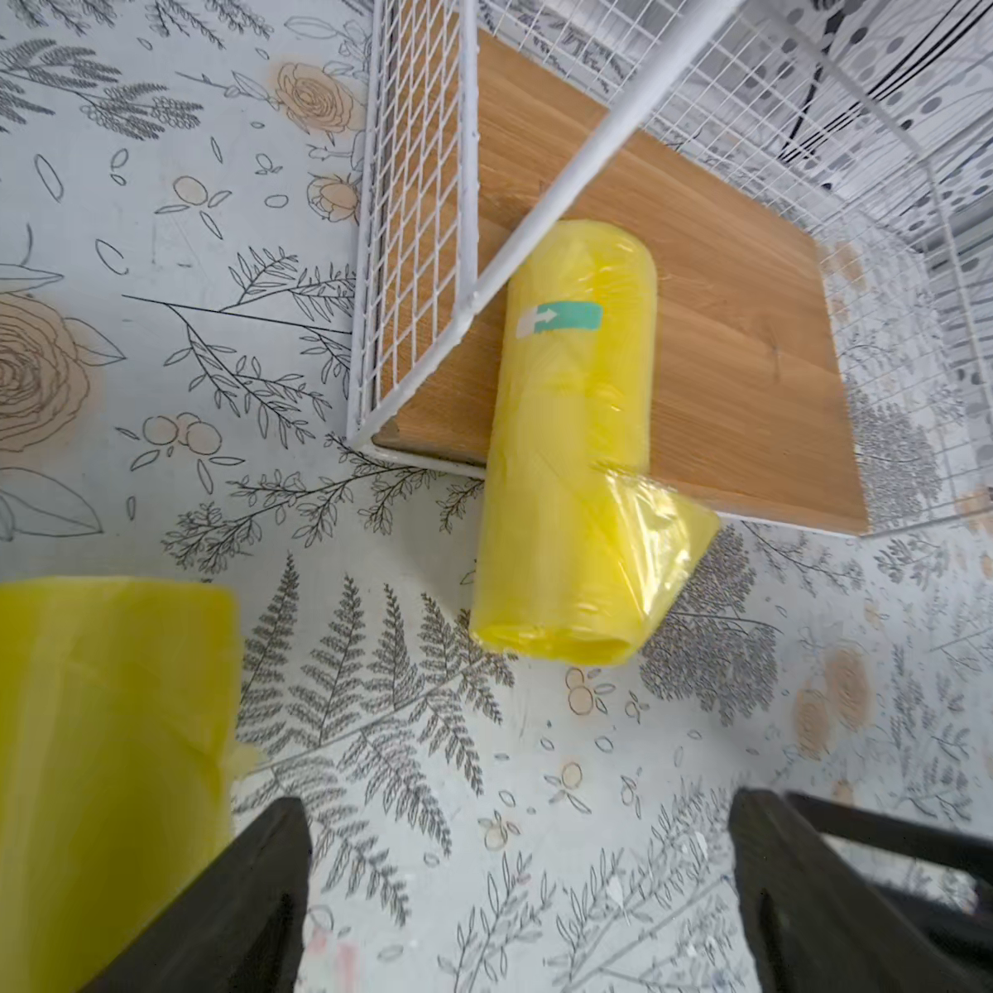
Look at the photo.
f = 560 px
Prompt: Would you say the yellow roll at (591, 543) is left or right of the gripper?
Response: Right

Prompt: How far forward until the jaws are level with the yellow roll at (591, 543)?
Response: 2.8 in

